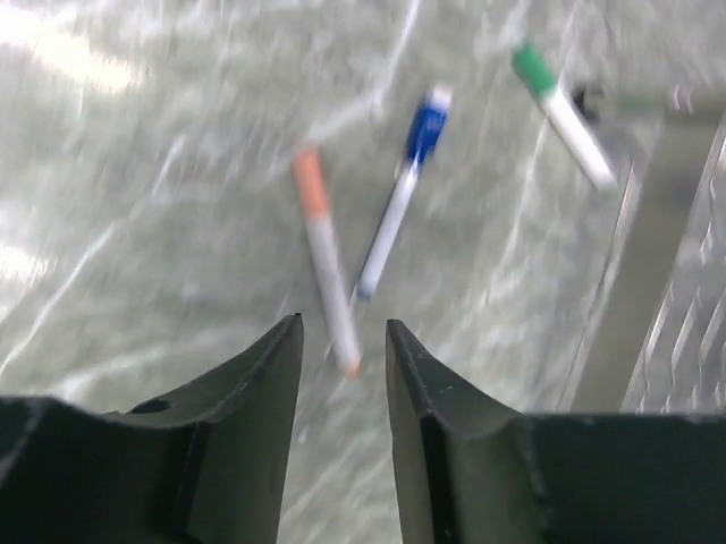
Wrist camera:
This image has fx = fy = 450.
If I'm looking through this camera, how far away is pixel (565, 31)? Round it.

25 centimeters.

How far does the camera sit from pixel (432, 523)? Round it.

7 centimeters.

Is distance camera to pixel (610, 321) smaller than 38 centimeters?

Yes.

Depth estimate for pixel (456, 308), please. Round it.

28 centimeters.

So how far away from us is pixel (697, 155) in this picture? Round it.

23 centimeters.

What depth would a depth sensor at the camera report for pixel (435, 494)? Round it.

6 centimeters.

